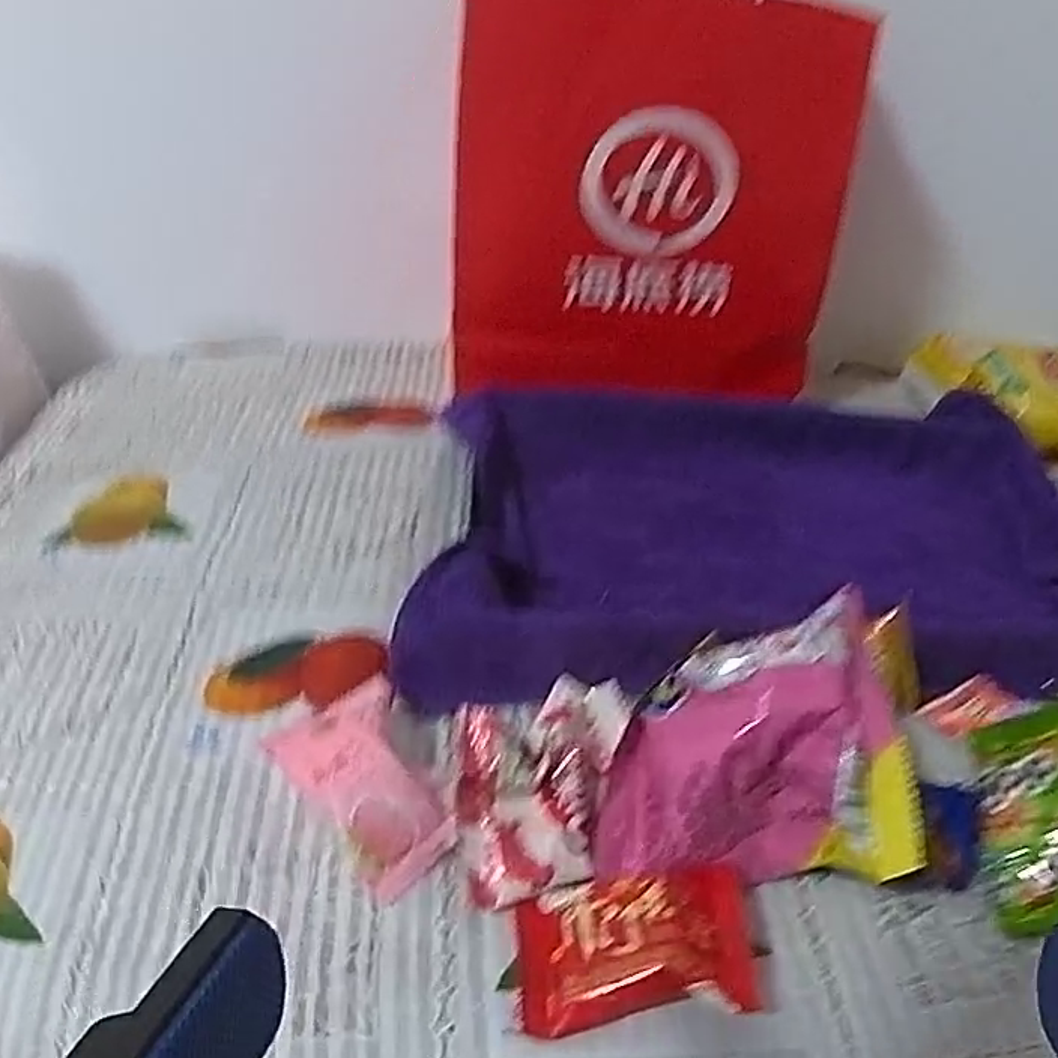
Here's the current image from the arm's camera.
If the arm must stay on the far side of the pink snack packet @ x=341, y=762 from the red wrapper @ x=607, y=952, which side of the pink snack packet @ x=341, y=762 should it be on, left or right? left
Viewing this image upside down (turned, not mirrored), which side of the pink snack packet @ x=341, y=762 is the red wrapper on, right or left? left
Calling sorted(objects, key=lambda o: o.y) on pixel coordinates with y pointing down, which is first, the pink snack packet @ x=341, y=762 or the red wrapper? the pink snack packet
